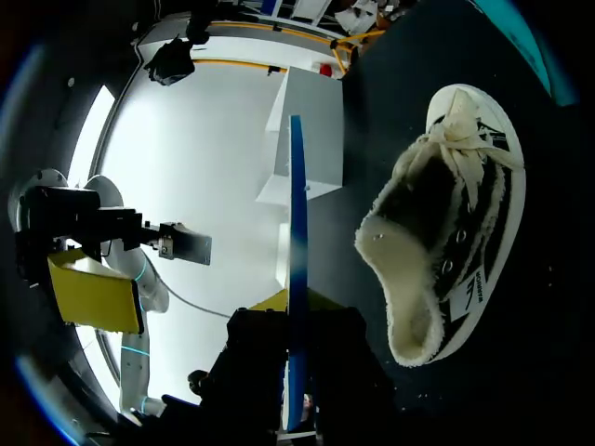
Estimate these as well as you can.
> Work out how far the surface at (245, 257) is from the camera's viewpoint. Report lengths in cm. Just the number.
150.9
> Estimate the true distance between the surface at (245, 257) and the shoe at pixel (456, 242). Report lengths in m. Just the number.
1.542
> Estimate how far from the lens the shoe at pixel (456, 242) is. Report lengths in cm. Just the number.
8.0
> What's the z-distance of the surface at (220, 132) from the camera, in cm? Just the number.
144.3
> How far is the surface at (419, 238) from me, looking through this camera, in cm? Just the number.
9.0
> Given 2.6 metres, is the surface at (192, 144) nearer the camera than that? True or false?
true
